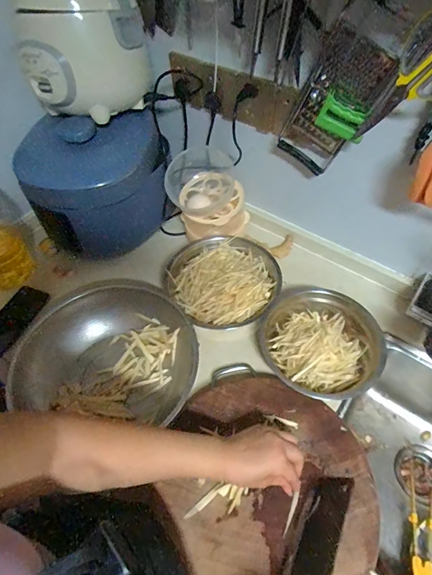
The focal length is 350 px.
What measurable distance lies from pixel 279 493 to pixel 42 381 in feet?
1.502

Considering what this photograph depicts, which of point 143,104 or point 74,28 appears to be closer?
point 74,28

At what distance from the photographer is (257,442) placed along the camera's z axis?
46.7 cm

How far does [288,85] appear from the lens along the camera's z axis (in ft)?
1.871

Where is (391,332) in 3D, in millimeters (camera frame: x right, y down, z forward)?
(351, 90, 692)

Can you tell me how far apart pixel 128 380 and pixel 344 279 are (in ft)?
1.616

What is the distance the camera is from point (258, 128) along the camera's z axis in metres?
0.670

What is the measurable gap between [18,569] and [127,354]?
433 mm

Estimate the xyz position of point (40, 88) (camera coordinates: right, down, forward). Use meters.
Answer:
(-0.331, -0.376, 0.657)

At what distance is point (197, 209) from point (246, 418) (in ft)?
1.320

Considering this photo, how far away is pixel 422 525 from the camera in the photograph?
2.111 feet

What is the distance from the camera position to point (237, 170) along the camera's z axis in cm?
77.8

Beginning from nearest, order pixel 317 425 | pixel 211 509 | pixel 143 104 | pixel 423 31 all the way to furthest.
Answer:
pixel 423 31 < pixel 211 509 < pixel 317 425 < pixel 143 104

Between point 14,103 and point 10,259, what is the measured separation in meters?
0.331

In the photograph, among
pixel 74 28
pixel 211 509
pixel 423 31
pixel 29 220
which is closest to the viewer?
pixel 423 31

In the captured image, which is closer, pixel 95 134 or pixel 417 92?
pixel 417 92

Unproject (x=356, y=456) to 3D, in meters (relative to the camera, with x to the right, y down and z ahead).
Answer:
(0.210, 0.252, 0.520)

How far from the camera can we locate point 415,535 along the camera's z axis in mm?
630

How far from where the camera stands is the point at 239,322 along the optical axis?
647 mm

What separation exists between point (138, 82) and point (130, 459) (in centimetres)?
74.3

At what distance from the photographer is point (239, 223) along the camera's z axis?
785 millimetres

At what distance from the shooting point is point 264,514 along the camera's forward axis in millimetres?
489

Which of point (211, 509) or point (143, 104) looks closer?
point (211, 509)
